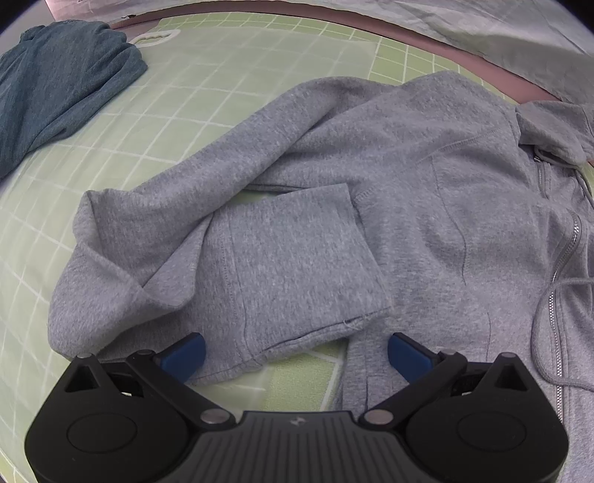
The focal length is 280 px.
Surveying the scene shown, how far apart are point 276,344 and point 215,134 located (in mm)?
168

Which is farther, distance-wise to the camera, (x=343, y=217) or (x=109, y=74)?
(x=109, y=74)

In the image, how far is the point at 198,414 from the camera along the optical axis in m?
0.06

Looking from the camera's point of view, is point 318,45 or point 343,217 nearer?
point 343,217

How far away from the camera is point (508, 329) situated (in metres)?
0.14

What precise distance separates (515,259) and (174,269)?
23.0 cm

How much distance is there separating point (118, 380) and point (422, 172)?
21.5 centimetres

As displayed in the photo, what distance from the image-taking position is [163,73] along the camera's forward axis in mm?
230

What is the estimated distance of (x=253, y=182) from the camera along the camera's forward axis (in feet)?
0.57

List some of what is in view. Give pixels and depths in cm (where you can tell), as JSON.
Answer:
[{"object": "green grid mat", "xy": [208, 86], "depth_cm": 21.9}, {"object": "grey zip hoodie", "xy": [426, 178], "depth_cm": 17.8}, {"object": "dark teal garment", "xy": [55, 86]}]

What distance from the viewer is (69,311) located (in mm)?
104

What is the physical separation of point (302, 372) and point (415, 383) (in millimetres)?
84

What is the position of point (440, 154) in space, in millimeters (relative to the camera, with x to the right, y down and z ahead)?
(111, -88, 179)

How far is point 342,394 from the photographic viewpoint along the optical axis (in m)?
0.14

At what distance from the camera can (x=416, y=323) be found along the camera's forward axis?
0.15 m

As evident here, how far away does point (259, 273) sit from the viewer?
0.15m

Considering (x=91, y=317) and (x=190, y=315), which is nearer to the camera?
(x=91, y=317)

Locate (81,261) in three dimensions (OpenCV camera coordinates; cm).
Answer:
(-11.3, -0.4, 11.3)
